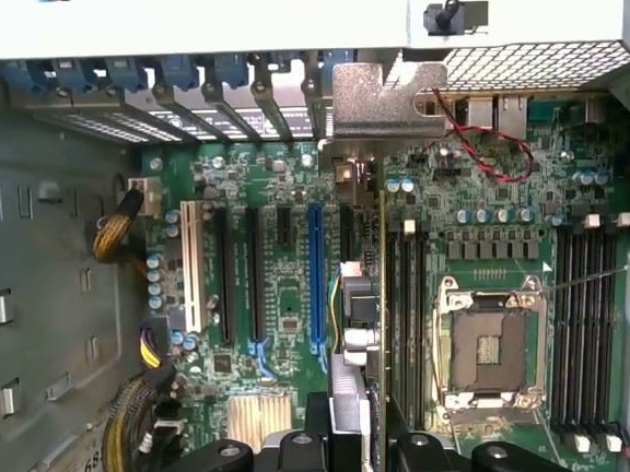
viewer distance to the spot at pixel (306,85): 17.5 centimetres.
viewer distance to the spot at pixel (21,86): 17.1 centimetres.
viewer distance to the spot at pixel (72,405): 21.8 centimetres.
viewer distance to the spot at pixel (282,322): 29.4 centimetres.
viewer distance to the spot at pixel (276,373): 29.6 centimetres.
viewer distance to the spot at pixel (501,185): 28.2 centimetres.
